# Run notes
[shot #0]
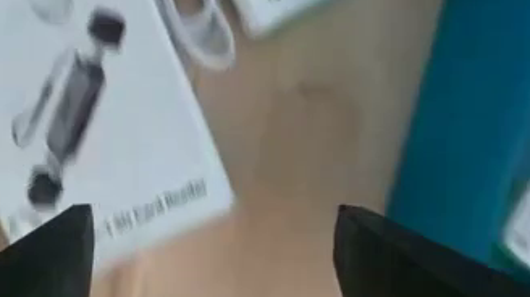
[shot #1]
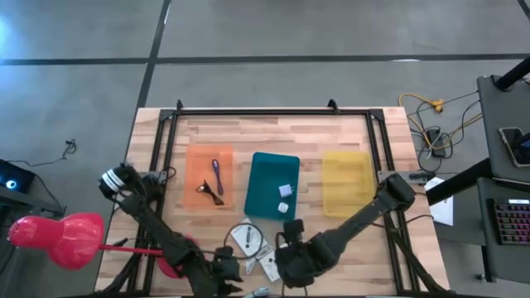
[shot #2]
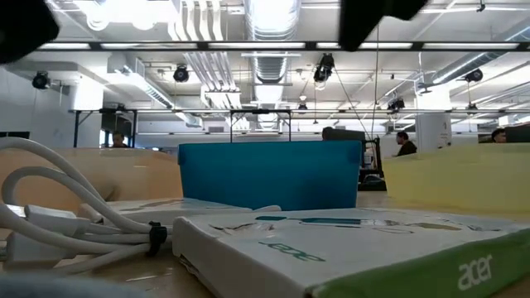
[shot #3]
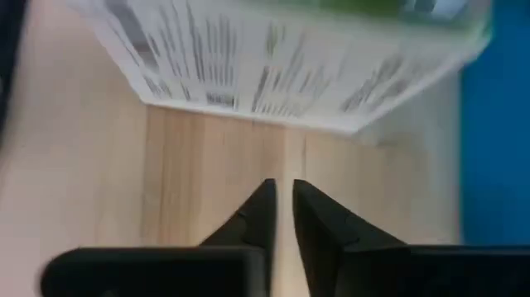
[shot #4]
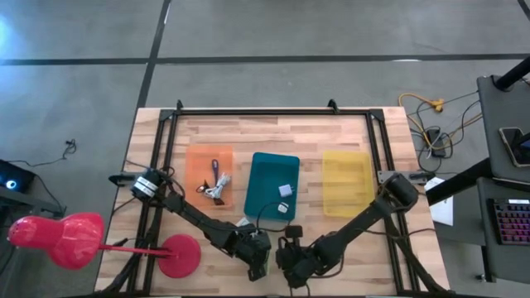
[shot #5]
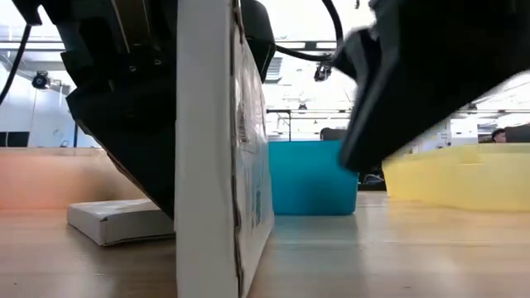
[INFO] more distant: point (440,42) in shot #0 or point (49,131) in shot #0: point (440,42) in shot #0
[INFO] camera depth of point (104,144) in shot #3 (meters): 0.136
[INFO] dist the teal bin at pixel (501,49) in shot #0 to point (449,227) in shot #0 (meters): 0.069
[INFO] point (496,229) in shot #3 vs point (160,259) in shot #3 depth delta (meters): 0.107
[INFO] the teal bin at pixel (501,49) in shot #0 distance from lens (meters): 0.212
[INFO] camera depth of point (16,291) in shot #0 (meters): 0.064
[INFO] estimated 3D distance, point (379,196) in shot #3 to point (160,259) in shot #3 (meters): 0.142
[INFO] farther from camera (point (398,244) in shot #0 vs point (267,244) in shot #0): point (267,244) in shot #0
